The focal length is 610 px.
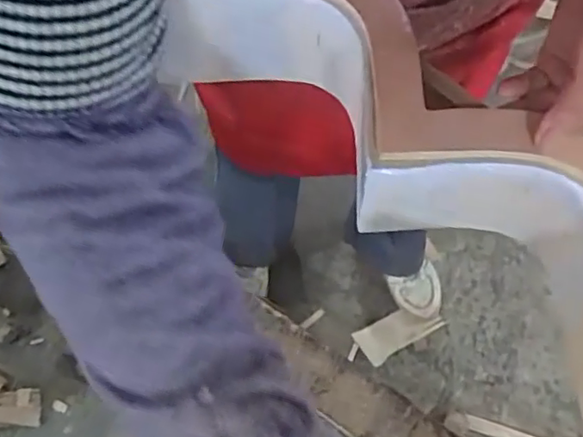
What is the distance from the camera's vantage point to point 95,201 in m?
0.260

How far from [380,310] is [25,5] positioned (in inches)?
43.79

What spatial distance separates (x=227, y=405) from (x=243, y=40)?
31.3 cm

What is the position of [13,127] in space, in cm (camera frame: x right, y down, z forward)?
(-11.6, -3.8, 25.6)

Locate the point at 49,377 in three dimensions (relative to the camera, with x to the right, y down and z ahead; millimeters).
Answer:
(-481, 316, 1213)

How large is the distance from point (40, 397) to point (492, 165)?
111.9cm

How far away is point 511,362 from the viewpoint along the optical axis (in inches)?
47.78

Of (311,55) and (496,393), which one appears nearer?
(311,55)

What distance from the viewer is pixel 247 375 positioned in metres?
0.277

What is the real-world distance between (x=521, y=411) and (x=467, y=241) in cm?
36.0

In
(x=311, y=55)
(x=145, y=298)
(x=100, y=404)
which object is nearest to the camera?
(x=145, y=298)

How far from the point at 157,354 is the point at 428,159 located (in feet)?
0.715

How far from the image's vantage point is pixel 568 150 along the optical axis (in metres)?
0.378

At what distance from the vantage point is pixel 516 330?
1237mm

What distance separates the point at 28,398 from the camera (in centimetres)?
122.3

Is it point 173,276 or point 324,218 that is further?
point 324,218

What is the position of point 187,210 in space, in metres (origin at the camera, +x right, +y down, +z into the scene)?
(-0.049, -0.004, 0.287)

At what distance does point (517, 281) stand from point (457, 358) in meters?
0.217

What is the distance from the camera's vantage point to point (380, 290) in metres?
1.278

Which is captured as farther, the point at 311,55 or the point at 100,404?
the point at 100,404

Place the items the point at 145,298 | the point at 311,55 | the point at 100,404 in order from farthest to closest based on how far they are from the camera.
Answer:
the point at 100,404 > the point at 311,55 > the point at 145,298

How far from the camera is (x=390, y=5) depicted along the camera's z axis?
0.430m

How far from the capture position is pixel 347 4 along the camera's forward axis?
430 millimetres
